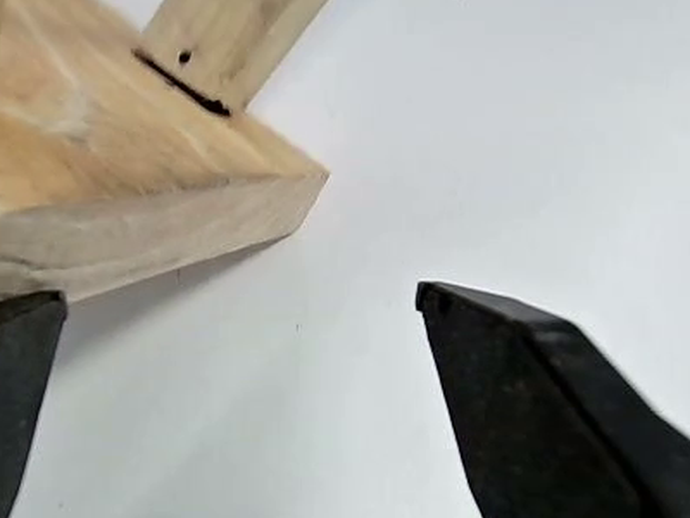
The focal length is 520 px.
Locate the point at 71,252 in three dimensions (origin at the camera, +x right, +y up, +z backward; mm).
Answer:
(-50, 1, -90)

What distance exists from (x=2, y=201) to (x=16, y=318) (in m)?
0.018

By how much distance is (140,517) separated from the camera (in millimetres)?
160

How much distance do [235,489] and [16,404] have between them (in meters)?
0.107

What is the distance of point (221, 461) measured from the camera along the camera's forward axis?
0.171 meters

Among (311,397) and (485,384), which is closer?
(485,384)

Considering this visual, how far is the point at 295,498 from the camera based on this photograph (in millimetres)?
171

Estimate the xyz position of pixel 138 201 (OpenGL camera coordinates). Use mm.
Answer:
(-41, 11, -99)

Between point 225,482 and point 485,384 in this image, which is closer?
point 485,384

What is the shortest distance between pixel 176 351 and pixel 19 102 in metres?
0.107

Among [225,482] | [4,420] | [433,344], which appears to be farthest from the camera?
[225,482]

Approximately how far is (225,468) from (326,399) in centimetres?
4.1

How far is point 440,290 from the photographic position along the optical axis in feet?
0.323

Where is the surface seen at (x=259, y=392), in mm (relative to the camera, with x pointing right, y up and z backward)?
(-30, -46, -181)

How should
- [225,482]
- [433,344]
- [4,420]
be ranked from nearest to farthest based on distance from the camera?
[4,420] < [433,344] < [225,482]

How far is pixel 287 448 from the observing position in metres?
0.176

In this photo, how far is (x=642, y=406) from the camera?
0.066m

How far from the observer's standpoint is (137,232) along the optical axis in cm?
10.5

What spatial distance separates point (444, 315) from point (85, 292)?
0.231 feet

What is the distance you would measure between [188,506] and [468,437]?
0.374 ft

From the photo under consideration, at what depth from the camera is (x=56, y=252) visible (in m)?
0.086

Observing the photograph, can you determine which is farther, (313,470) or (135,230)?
(313,470)

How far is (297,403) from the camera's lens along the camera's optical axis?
18.2 centimetres
